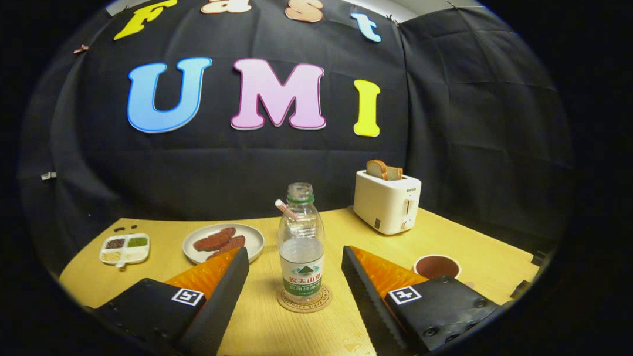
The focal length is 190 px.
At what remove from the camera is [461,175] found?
860mm

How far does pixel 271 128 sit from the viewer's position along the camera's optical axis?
0.665 meters

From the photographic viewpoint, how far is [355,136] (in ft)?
2.757

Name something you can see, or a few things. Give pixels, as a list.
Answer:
- counter (294, 335)

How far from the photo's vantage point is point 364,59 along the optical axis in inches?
32.86

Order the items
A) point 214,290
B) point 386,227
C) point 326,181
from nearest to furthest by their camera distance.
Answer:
1. point 214,290
2. point 386,227
3. point 326,181

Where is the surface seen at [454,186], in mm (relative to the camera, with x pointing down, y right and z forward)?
(65, 808, 906)

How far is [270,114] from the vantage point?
65.3 centimetres

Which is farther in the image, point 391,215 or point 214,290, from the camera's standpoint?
point 391,215

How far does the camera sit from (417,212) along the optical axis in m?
0.680

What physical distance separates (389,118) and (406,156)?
28.6 cm

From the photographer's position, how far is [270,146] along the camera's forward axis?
0.670 metres

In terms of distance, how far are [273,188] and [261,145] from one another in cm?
18.5

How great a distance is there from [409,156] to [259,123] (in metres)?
0.886

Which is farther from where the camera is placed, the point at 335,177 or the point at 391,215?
the point at 335,177

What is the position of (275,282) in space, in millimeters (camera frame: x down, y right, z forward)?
(237, -75, 317)

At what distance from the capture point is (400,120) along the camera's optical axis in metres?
0.985
